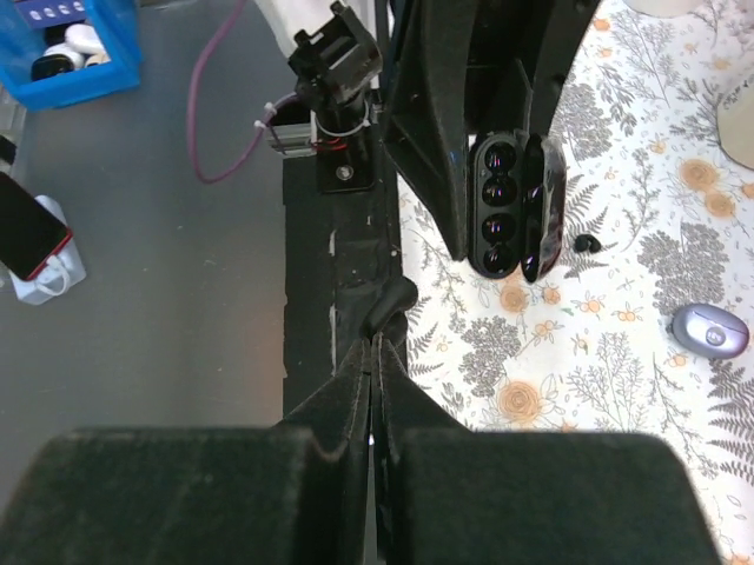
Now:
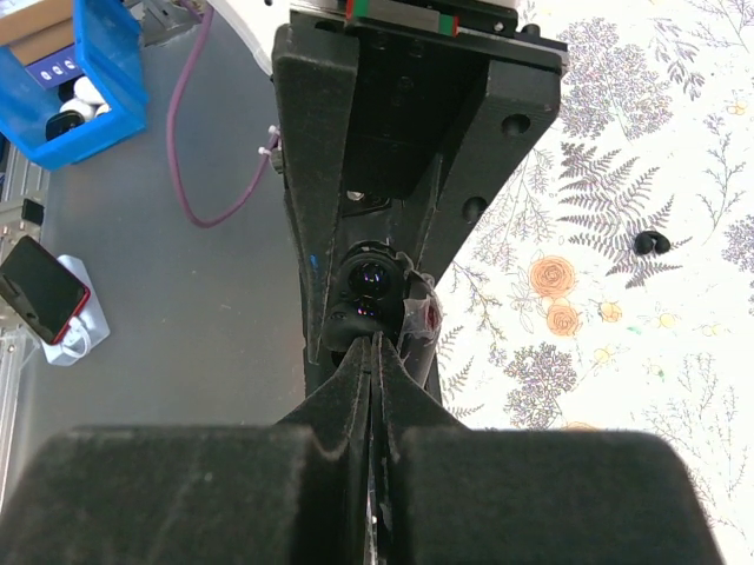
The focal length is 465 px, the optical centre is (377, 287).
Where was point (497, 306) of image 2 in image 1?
[460, 283]
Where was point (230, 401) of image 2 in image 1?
[208, 349]
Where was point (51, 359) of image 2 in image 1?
[21, 296]
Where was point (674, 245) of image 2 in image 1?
[603, 247]
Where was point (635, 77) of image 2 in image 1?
[585, 110]
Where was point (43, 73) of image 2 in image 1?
[32, 12]
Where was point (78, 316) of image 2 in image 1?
[57, 255]
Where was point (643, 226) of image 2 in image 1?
[582, 230]
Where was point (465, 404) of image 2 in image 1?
[427, 362]
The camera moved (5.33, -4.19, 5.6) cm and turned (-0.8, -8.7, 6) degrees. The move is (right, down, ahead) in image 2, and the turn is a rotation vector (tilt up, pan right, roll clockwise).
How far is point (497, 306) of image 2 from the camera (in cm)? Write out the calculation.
Same point in image 1: (460, 283)
Lens distortion: small
Corrected for the turn = (460, 283) rotated by (0.8, 8.7, -6) degrees = (534, 263)
Shift in y = 263 − 306 = -43 px
Pixels from centre = 263 − 287 = -24 px
Depth = (focal length × move down − pixels from centre × move ahead) ÷ shift = (465 × (-4.19) − (-24) × 5.6) ÷ (-43) = (-1948.35 − (-134.4)) ÷ (-43) = -1813.95 ÷ (-43) = 42.2 cm
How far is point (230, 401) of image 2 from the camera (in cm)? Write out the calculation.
Same point in image 1: (208, 349)
Lens distortion: small
Corrected for the turn = (208, 349) rotated by (0.8, 8.7, -6) degrees = (291, 353)
Shift in x = 291 − 230 = 61 px
Pixels from centre = 291 − 377 = -86 px
Depth = (focal length × move right − pixels from centre × move ahead) ÷ shift = (465 × 5.33 − (-86) × 5.6) ÷ 61 = (2478.45 − (-481.6)) ÷ 61 = 2960.05 ÷ 61 = 48.5 cm
